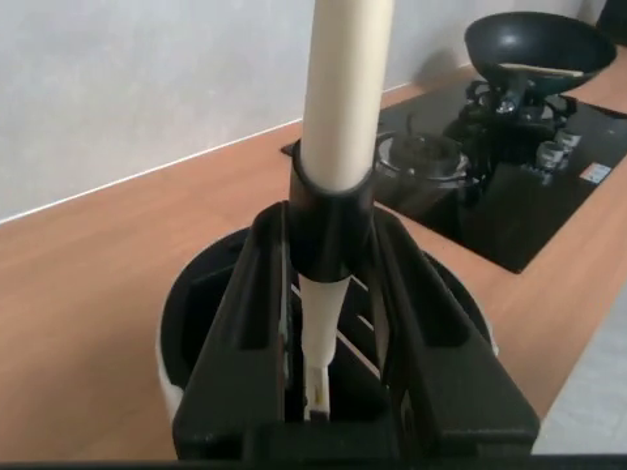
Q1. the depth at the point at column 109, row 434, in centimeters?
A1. Around 30.4 cm.

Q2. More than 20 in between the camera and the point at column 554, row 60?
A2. Yes

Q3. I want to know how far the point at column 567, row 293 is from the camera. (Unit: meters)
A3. About 0.493 m from the camera.

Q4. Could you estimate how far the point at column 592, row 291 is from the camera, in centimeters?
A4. About 50.0 cm from the camera.

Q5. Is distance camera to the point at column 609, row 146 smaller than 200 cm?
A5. Yes

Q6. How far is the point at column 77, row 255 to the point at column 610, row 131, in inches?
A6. Roughly 37.4 in.

